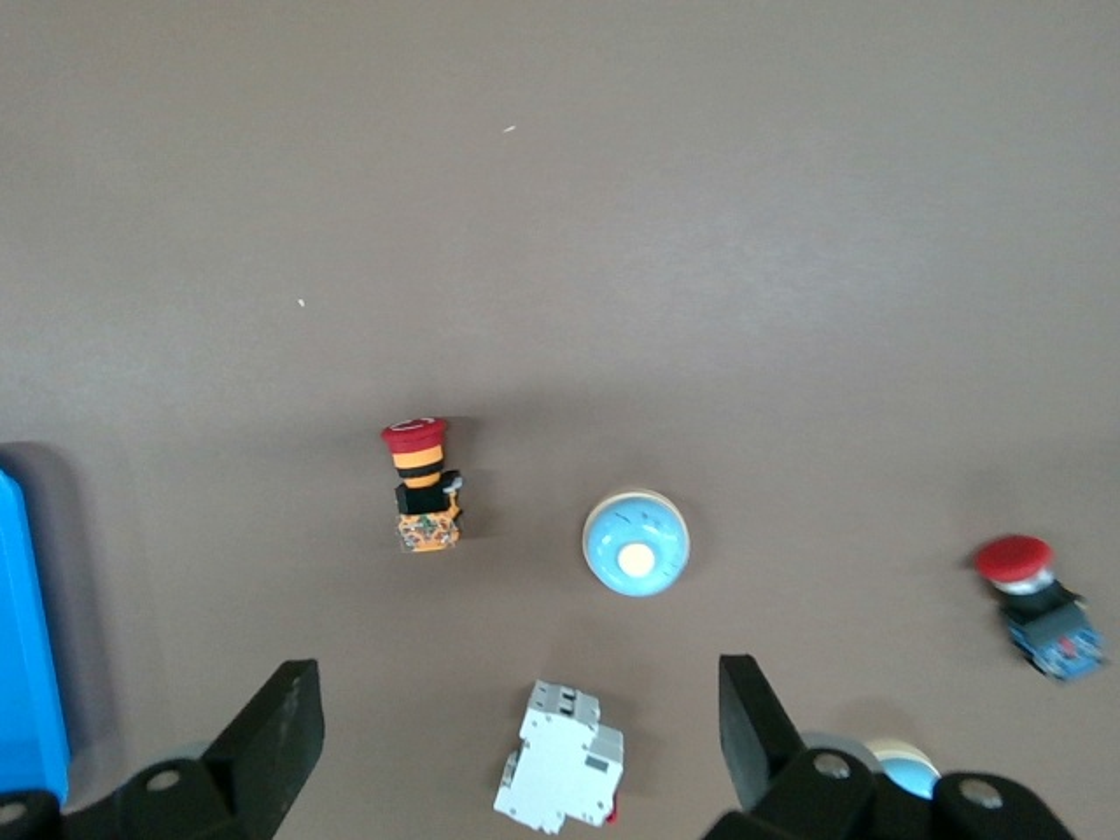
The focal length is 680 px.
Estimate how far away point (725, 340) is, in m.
0.402
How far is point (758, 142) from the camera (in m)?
0.385
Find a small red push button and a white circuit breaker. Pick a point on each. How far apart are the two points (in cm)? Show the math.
Small red push button: at (1033, 595), depth ≈ 37.6 cm
White circuit breaker: at (560, 762), depth ≈ 41.1 cm
Offset across the image ≈ 28.7 cm
Depth offset = 41.1 - 37.6 = 3.5 cm
Total distance = sqrt(offset across the image^2 + depth offset^2) = sqrt(28.7^2 + 3.5^2) = 28.9 cm
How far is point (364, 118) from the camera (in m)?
0.405
